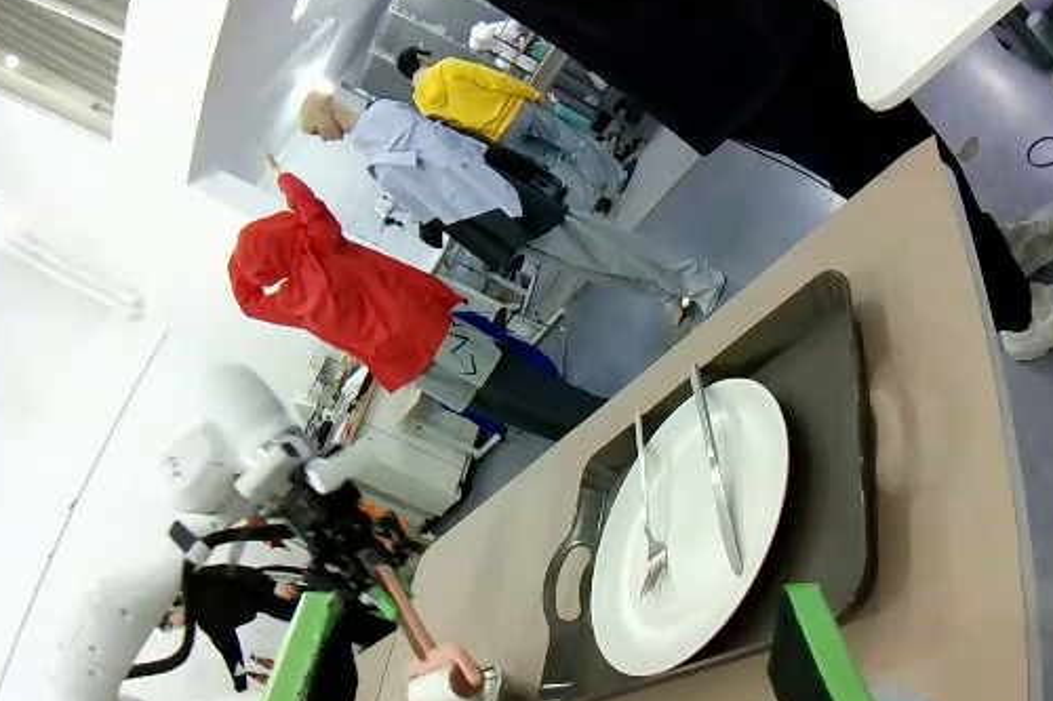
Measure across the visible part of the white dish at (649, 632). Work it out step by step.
Real size: about 25.3 cm
Edge pixels: (619, 671), (761, 386)
Size in pixels = sqrt((761 - 619)^2 + (671 - 386)^2) = 318 px
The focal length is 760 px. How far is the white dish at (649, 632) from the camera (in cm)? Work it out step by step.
Depth = focal length * real size / size in pixels = 760 * 25.3 / 318 = 60.5 cm
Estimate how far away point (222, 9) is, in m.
3.031
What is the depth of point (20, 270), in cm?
428.9
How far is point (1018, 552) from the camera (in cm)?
34.6
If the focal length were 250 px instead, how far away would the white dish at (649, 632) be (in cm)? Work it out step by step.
Depth = focal length * real size / size in pixels = 250 * 25.3 / 318 = 19.9 cm
